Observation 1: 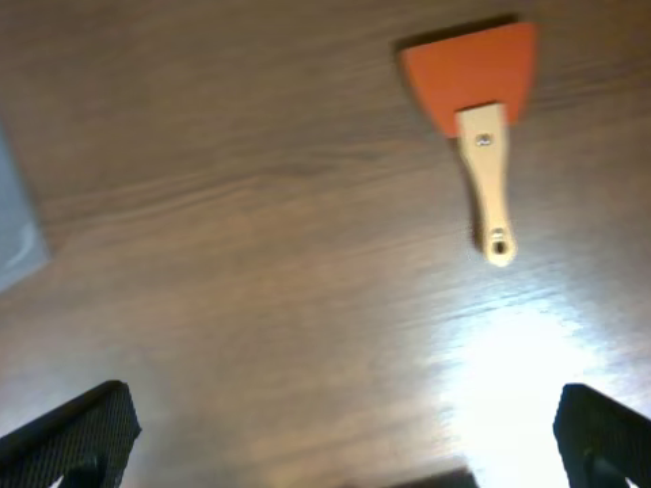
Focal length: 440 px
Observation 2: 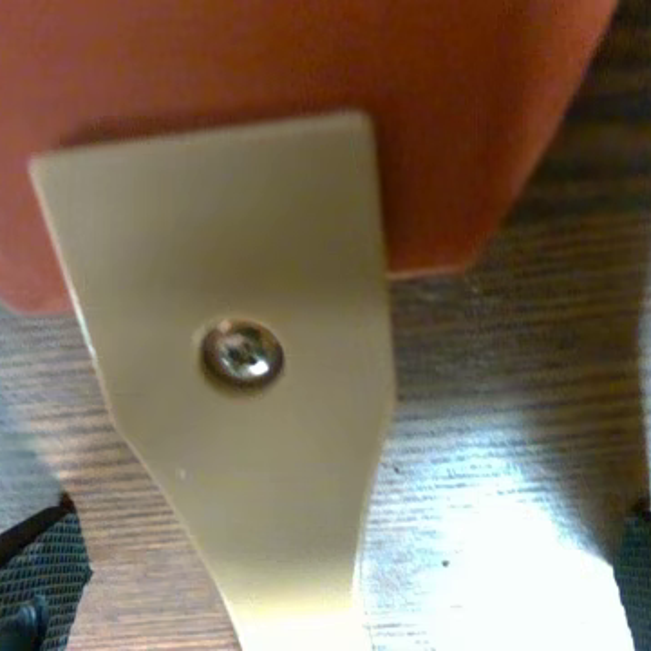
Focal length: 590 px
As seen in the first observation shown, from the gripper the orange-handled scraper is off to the right.
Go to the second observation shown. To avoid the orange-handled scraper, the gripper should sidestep right.
